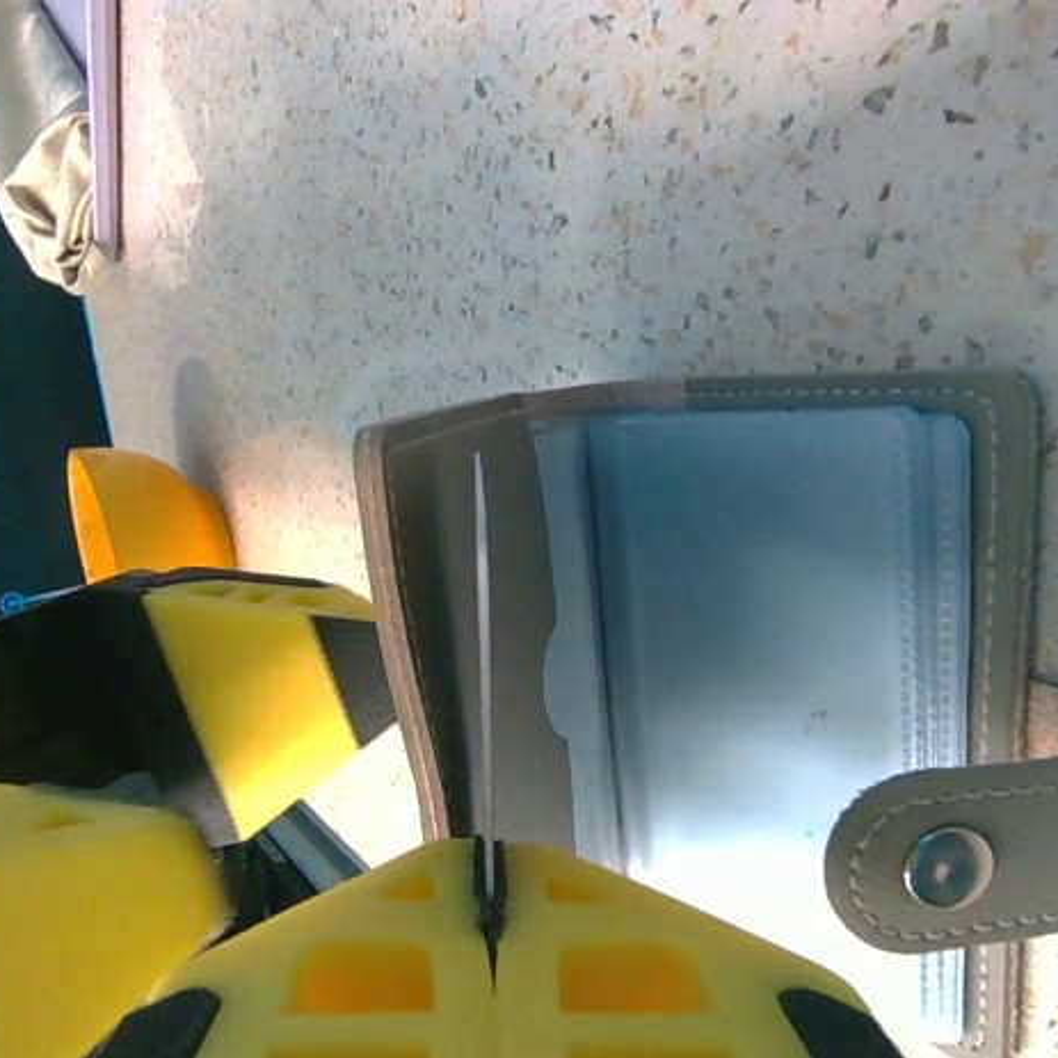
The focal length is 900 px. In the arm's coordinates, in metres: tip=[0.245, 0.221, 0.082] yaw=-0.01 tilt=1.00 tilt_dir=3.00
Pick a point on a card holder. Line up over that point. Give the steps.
Card holder: pixel (949, 732)
Going straight down, the gripper lands at: (901, 704)
Offset right in the picture ≈ 0.006 m
Offset up in the picture ≈ -0.003 m
Picture right, in the arm's axes = (cos(yaw), sin(yaw)) = (cos(-0.01), sin(-0.01)) = (1.000, -0.010)
Picture up, in the arm's axes = (-sin(yaw), cos(yaw)) = (0.010, 1.000)
Move = offset right · picture right + offset up · picture up = 0.006 · (1.000, -0.010) + (-0.003) · (0.010, 1.000) = (0.006, -0.003) m
Goal = tip + move = (0.245, 0.221) + (0.006, -0.003) = (0.251, 0.218) m
Length of the move = √(0.006² + (-0.003)²) = 0.007 m
Already lined up (within 0.02 m)? 0.007 < 0.02, so yes
